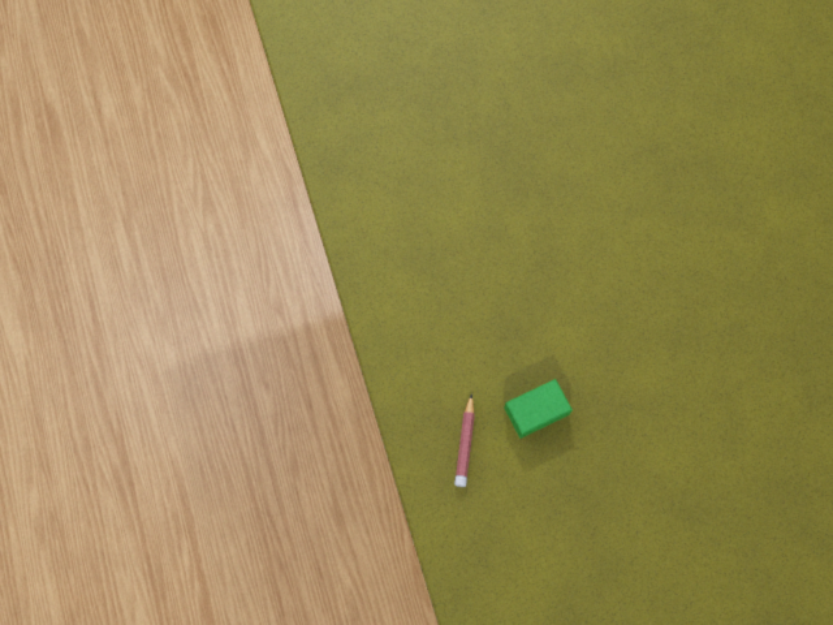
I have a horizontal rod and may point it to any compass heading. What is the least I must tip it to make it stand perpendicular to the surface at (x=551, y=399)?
about 90 degrees
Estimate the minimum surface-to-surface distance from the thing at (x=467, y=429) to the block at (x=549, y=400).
about 2.9 centimetres
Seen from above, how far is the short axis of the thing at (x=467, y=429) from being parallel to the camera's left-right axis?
about 7 degrees
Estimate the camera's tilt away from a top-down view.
about 18 degrees
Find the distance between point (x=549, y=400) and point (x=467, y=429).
about 8.3 centimetres
